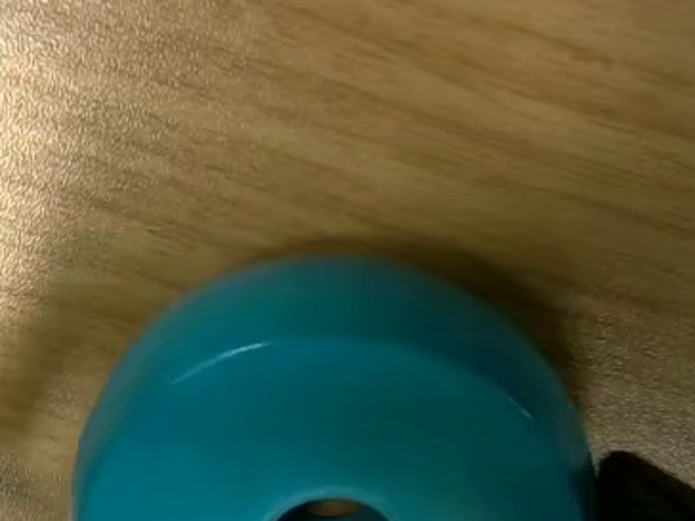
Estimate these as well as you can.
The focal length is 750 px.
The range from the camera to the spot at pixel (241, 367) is 0.07 metres.
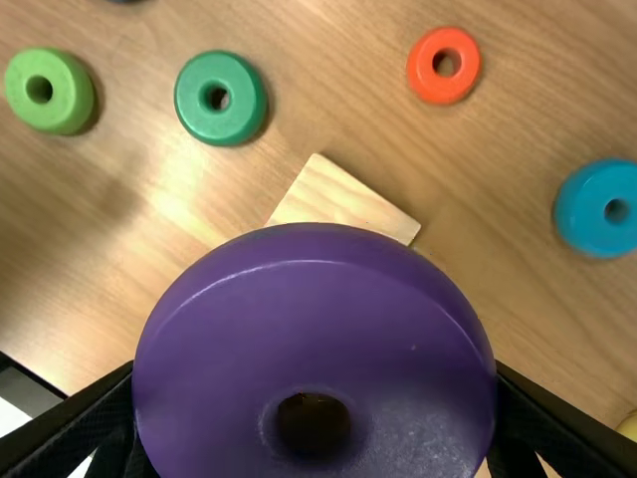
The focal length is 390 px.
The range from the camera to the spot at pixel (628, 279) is 0.27 metres.
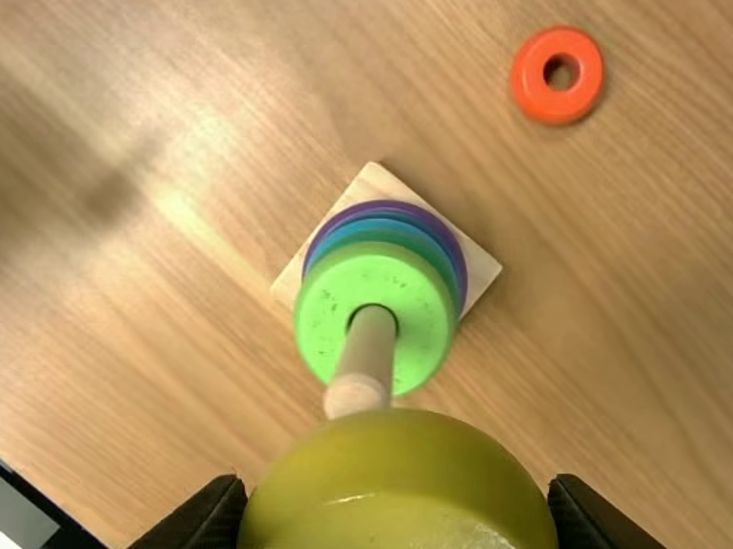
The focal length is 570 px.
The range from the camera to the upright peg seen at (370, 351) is 0.14 metres.
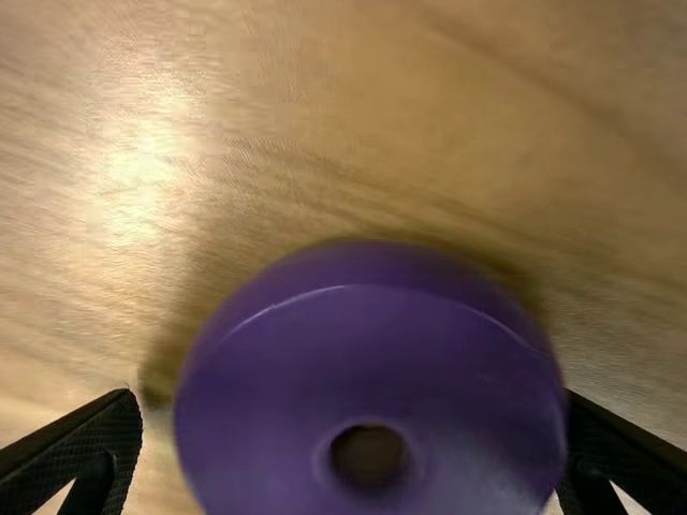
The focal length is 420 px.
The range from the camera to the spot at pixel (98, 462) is 0.08 metres.
